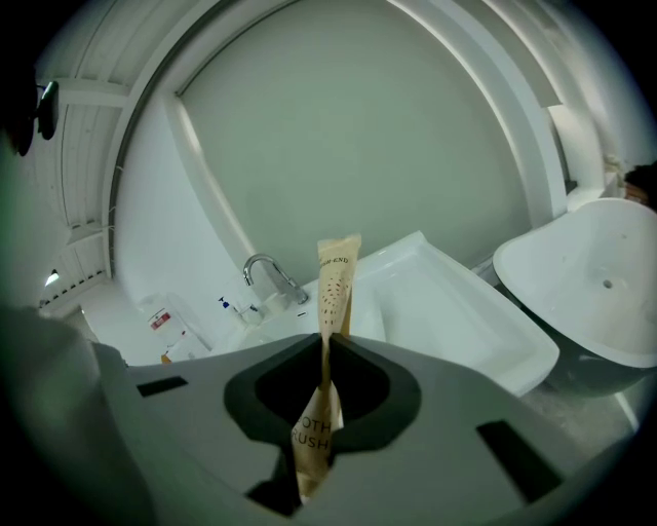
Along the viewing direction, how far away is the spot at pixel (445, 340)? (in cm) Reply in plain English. Around 18.9 cm.
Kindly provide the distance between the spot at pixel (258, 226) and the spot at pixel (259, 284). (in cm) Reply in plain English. It's about 31.4 cm.
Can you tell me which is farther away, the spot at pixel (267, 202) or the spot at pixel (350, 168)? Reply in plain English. I'd go with the spot at pixel (267, 202).
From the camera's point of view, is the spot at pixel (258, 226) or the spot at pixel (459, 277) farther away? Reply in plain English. The spot at pixel (258, 226), I'd say.
